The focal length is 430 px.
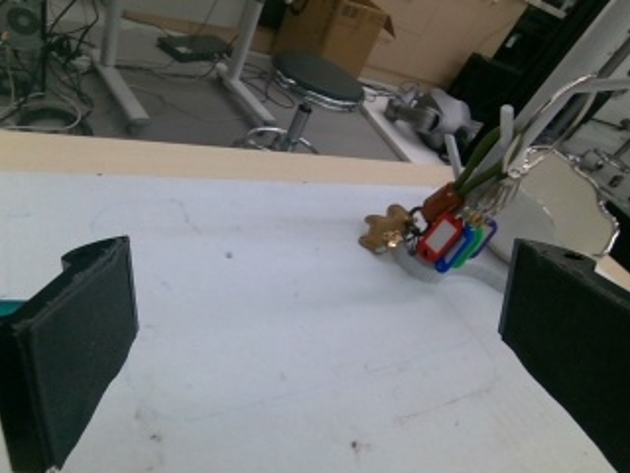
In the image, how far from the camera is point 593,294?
78 mm

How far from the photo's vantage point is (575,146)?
3.752 meters

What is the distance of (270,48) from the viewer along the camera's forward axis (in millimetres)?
2624

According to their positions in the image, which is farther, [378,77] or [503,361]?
[378,77]

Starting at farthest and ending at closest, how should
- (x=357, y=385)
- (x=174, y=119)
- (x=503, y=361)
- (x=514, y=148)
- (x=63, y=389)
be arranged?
(x=174, y=119) > (x=503, y=361) > (x=514, y=148) > (x=357, y=385) > (x=63, y=389)

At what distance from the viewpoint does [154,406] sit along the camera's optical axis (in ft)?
0.712

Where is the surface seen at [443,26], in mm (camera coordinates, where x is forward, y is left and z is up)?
(3006, -874, 1439)

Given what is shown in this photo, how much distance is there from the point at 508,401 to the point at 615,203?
6.639 ft

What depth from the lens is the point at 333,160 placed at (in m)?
0.552

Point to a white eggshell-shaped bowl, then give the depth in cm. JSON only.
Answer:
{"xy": [560, 202], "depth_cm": 49.6}

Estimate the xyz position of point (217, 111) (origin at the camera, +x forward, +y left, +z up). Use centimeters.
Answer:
(182.6, 42.7, 54.4)

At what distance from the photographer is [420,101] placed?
2488mm

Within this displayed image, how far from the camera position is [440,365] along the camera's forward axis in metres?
0.333

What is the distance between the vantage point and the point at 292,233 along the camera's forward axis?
0.372 m

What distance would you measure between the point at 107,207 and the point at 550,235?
0.383 meters

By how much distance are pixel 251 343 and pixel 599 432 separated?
8.60 inches

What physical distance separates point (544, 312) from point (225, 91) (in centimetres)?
208.8

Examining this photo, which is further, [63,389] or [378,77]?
[378,77]
